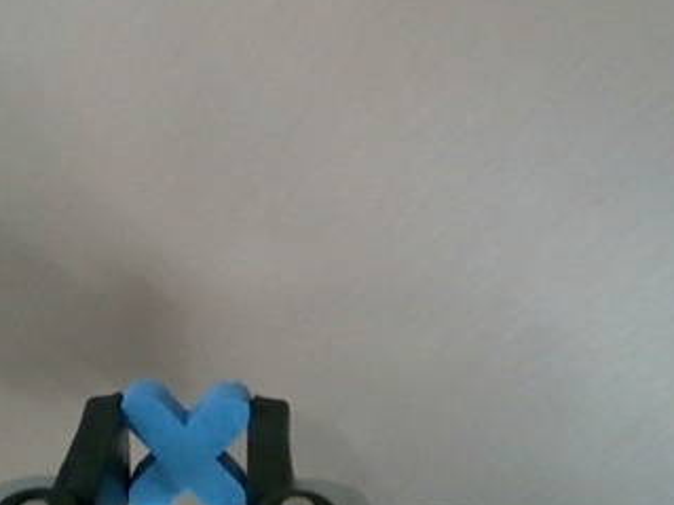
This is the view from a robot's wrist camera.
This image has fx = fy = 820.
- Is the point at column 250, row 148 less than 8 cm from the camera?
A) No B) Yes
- A
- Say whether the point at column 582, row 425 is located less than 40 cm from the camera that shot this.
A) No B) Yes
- B
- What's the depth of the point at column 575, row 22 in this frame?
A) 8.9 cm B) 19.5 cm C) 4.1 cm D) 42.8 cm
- B
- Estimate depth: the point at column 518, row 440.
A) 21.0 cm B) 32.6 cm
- A
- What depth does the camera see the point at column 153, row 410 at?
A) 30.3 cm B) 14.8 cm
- B
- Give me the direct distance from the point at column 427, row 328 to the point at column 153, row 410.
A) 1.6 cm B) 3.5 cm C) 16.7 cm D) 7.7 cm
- D
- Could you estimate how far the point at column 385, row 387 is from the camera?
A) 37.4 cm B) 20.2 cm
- B
